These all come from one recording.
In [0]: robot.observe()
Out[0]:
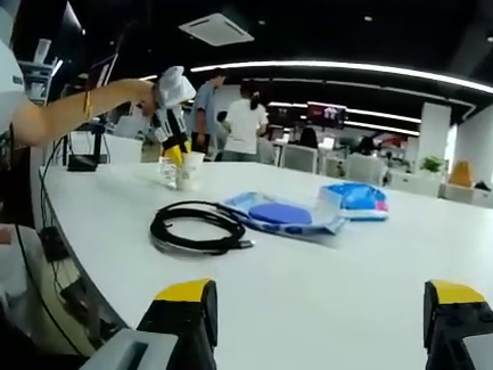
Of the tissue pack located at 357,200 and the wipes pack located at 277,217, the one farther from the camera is the tissue pack.
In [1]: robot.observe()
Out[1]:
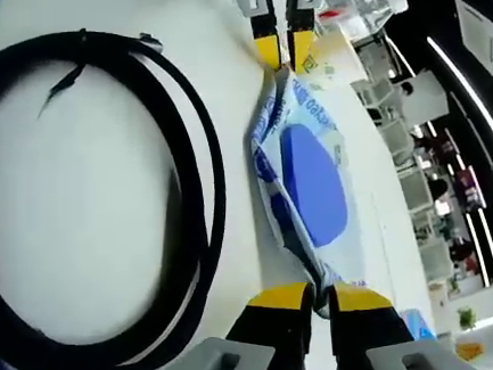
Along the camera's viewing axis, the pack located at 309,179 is 19.0 centimeters out.
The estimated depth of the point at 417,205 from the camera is 196.4 centimeters.
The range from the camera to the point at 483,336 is 188.6 centimeters.
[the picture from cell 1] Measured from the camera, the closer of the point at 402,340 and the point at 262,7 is the point at 402,340.
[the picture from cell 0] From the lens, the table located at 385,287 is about 20.8 centimeters away.
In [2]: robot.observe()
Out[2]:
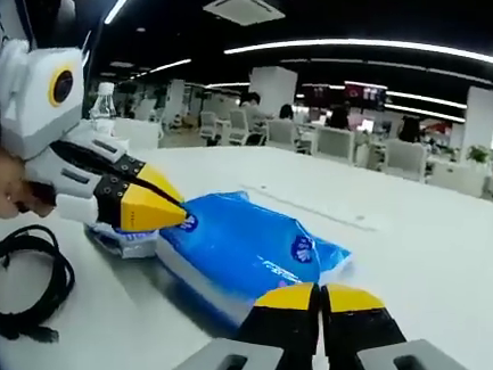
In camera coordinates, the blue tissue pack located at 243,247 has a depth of 15.8 centimeters.
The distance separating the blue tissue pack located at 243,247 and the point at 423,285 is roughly 18.9 centimeters.
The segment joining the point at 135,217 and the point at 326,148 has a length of 261.9 centimeters.
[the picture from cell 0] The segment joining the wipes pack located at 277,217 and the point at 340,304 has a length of 21.8 centimeters.
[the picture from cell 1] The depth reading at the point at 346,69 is 22.4 centimeters.
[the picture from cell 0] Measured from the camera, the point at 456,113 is 348.0 centimeters away.
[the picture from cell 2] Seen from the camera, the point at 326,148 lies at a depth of 255.1 centimeters.
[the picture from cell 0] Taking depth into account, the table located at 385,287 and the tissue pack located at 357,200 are 30.3 centimeters apart.
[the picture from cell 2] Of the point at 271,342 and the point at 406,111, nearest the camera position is the point at 271,342.
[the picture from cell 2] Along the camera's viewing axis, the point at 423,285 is 18.2 centimeters out.
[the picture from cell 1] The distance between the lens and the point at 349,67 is 22.2 centimeters.
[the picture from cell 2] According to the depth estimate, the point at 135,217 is 15.2 centimeters from the camera.
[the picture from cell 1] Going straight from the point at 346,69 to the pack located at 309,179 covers 13.8 centimeters.
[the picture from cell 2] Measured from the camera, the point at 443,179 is 209.9 centimeters away.
